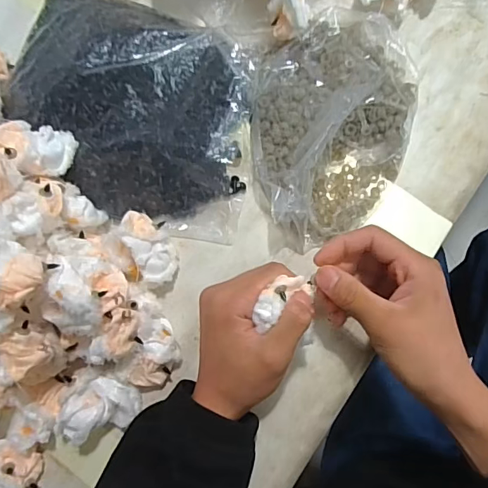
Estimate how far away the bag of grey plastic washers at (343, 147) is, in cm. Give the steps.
Edge pixels: (332, 13), (332, 237)
Actual size ≈ 19.0 cm
Apparent size = 237 - 13 = 224 px
Focal length ≈ 450 px
Distance from the camera = focal length × actual size / apparent size = 450 × 19.0 / 224 = 38.2 cm
